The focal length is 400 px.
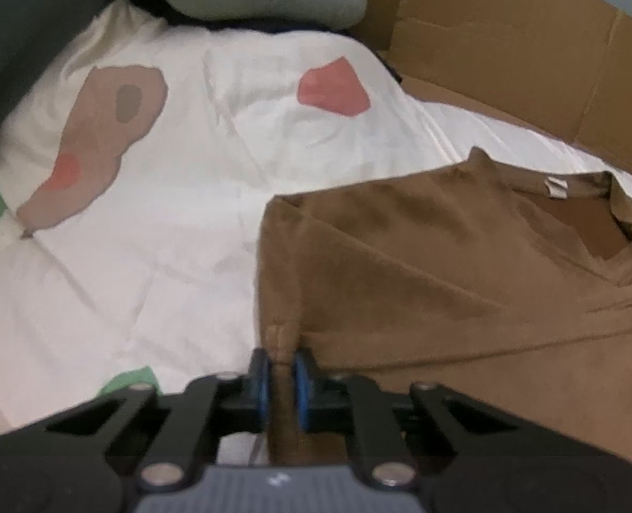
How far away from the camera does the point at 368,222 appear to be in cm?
21.3

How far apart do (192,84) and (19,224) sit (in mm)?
151

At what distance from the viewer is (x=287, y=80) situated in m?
0.266

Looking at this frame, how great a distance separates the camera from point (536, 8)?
36.5cm

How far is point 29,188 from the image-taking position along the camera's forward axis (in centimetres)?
20.9

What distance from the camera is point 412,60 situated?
1.601 feet

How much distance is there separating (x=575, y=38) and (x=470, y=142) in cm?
26.9

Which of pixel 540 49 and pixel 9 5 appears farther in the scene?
pixel 540 49

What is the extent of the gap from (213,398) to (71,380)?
0.098m

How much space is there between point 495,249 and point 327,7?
10.58 inches

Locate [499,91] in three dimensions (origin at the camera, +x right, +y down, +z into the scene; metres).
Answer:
(0.256, -0.225, 0.462)

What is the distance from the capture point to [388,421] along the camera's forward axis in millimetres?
76

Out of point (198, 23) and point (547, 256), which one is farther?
point (198, 23)

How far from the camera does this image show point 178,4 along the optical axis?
284 mm

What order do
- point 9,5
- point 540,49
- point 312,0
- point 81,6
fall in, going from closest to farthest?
point 9,5
point 81,6
point 312,0
point 540,49

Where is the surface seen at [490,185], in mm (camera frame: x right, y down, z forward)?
(125, -50, 257)

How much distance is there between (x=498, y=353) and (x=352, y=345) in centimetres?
7.5

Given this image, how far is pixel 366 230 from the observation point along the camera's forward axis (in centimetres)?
21.0

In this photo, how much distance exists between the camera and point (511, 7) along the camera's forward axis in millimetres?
380

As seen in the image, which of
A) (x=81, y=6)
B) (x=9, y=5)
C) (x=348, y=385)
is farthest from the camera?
(x=81, y=6)

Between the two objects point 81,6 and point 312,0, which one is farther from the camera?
point 312,0

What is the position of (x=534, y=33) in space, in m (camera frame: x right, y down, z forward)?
(0.291, -0.285, 0.389)

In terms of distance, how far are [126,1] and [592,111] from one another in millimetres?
579
